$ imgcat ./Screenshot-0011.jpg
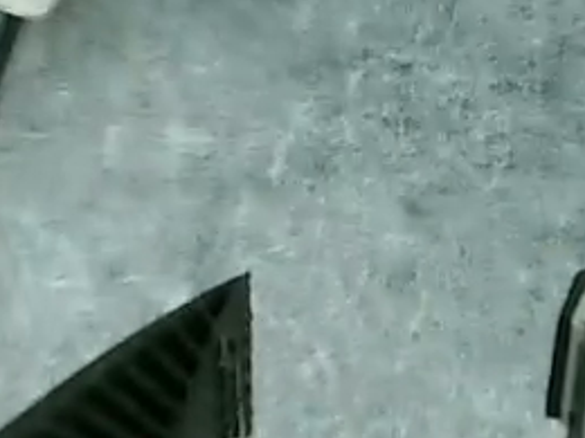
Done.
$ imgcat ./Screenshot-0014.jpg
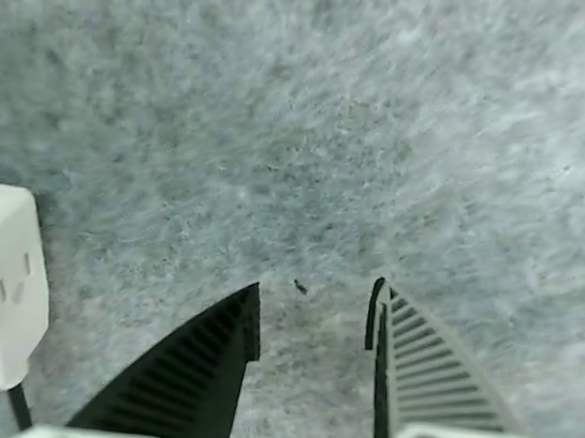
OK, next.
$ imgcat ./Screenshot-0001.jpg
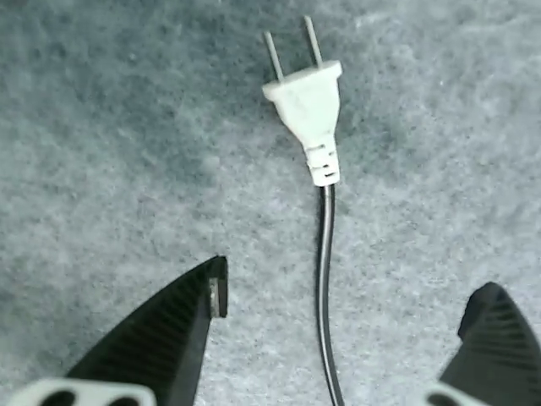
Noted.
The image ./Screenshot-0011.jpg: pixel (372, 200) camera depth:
17.3 cm
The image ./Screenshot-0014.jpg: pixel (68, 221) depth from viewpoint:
12.8 cm
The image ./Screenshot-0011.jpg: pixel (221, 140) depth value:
17.1 cm
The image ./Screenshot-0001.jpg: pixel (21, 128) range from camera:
13.5 cm
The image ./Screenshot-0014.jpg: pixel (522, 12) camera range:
10.8 cm
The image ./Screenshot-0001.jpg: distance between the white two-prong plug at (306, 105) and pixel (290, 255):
6.3 cm
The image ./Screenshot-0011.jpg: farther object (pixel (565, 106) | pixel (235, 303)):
Pixel (565, 106)
